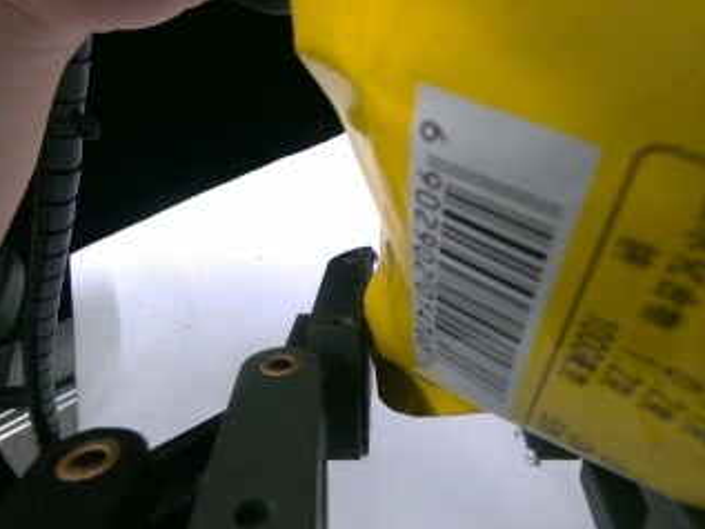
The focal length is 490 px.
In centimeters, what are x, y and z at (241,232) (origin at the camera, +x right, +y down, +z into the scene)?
(-7.8, -2.3, 35.1)

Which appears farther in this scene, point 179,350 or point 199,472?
point 179,350

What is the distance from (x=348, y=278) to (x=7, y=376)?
4.806 ft

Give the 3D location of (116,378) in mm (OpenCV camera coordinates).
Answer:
(-131, 64, 282)

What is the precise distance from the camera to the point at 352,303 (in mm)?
92

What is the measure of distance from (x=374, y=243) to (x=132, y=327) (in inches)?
6.23

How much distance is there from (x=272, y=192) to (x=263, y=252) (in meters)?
0.069

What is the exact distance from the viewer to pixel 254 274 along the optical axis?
1.031 feet

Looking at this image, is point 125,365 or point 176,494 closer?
point 176,494

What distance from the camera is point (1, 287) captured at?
0.864 ft

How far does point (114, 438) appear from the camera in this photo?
0.065 metres

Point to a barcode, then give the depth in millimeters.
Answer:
(503, 254), 60 millimeters

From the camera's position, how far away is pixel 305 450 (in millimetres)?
60

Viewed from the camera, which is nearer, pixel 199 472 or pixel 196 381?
pixel 199 472

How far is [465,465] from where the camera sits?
19.4 centimetres

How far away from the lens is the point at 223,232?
35.6 cm

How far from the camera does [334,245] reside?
315 mm
